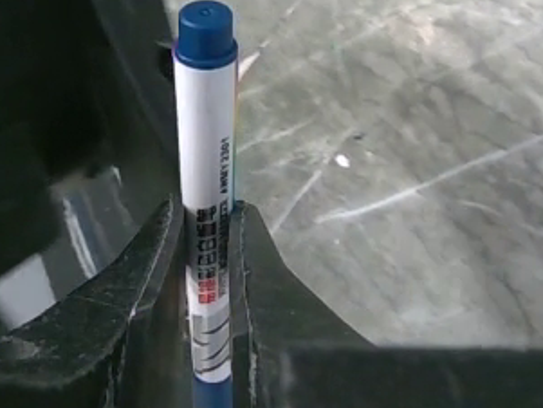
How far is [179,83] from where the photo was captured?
116 millimetres

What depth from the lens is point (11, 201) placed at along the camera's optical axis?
0.187 m

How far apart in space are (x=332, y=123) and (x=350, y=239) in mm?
56

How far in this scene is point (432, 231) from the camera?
306 millimetres

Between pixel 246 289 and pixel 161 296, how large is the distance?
1.2 centimetres

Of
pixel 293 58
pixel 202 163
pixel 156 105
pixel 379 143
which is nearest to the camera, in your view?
pixel 202 163

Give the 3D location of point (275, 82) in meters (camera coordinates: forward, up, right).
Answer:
(0.371, 0.065, 0.002)

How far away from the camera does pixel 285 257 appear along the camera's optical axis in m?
0.363

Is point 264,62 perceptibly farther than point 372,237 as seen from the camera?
Yes

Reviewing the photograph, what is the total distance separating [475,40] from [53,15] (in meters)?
0.188

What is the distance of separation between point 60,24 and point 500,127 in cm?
18.4

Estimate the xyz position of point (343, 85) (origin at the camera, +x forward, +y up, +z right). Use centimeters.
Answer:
(34.0, 5.7, 3.4)

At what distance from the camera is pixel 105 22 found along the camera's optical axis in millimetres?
159

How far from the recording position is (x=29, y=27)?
16.4cm

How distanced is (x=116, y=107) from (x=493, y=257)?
17.2cm

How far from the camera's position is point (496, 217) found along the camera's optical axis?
0.286 meters

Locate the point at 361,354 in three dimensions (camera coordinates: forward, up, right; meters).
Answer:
(0.035, -0.007, 0.004)

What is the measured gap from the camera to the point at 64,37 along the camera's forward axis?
17.2cm

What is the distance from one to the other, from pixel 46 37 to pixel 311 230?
0.205 meters

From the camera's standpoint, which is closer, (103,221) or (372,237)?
(372,237)

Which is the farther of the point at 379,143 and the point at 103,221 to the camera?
the point at 103,221

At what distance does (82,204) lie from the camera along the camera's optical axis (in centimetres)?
49.1

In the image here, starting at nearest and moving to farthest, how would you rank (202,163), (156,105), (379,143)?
(202,163)
(156,105)
(379,143)
